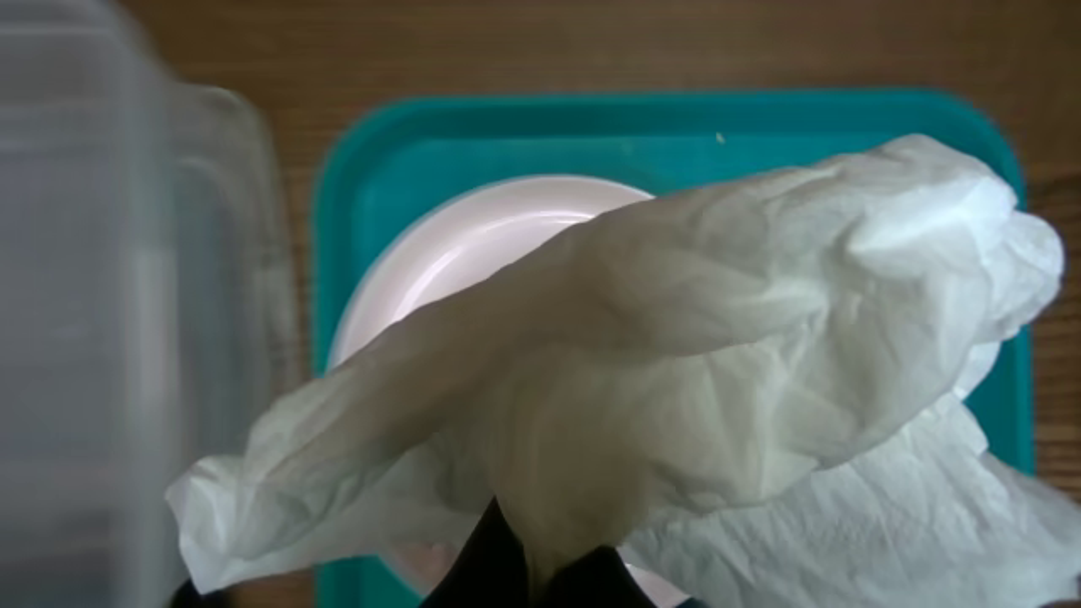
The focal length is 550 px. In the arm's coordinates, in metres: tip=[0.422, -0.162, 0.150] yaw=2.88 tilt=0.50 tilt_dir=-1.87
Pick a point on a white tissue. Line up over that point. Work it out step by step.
White tissue: at (722, 336)
Spot straight below the gripper: (532, 396)
Error right in the picture ≈ 0.035 m
Error up in the picture ≈ 0.029 m
Picture right, in the arm's axes = (cos(yaw), sin(yaw)) = (cos(2.88), sin(2.88)) = (-0.966, 0.259)
Picture up, in the arm's axes = (-sin(yaw), cos(yaw)) = (-0.259, -0.966)
Move = error right × picture right + error up × picture up = 0.035 × (-0.966, 0.259) + 0.029 × (-0.259, -0.966) = (-0.041, -0.019) m
New position = tip + move = (0.422, -0.162) + (-0.041, -0.019) = (0.381, -0.181) m
Length of the move = √((-0.041)² + (-0.019)²) = 0.045 m
Already lined up (within 0.02 m)? 0.045 ≥ 0.02, so no
